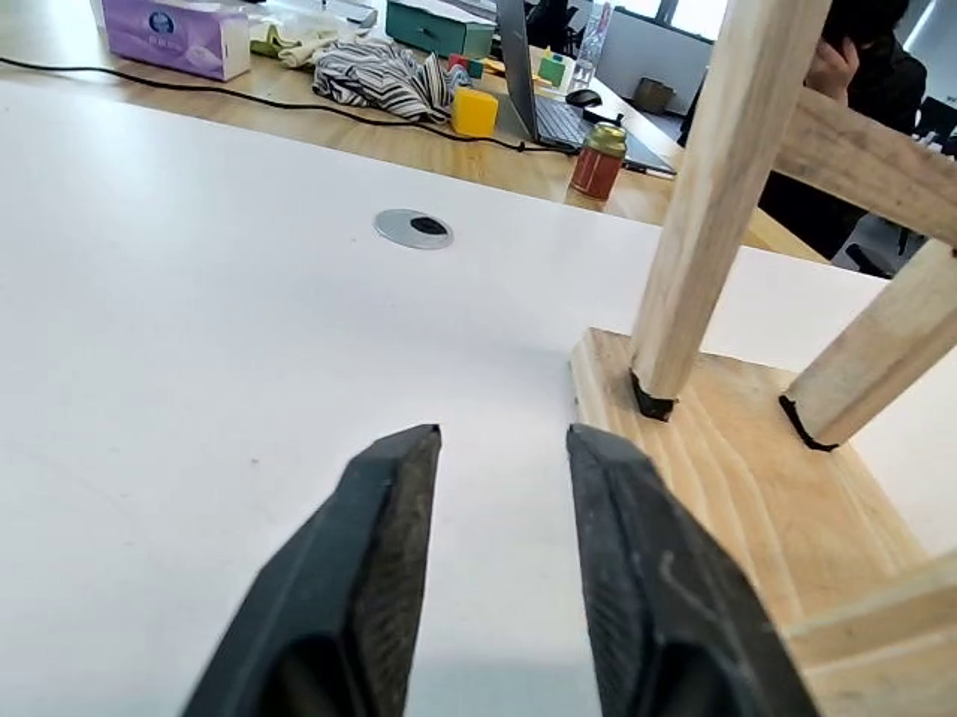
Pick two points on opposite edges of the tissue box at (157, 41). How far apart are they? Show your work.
Physical size: about 15.3 cm
Edge pixels: (108, 41), (248, 41)
Apparent size = 248 - 108 = 140 px
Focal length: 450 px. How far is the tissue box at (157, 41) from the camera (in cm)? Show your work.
Depth = focal length * physical size / apparent size = 450 * 15.3 / 140 = 49.2 cm
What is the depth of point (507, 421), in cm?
22.2
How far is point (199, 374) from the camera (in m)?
0.196
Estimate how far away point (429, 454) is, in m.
0.091
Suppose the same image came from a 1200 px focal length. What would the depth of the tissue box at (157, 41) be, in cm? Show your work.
Depth = focal length * physical size / apparent size = 1200 * 15.3 / 140 = 131.1 cm
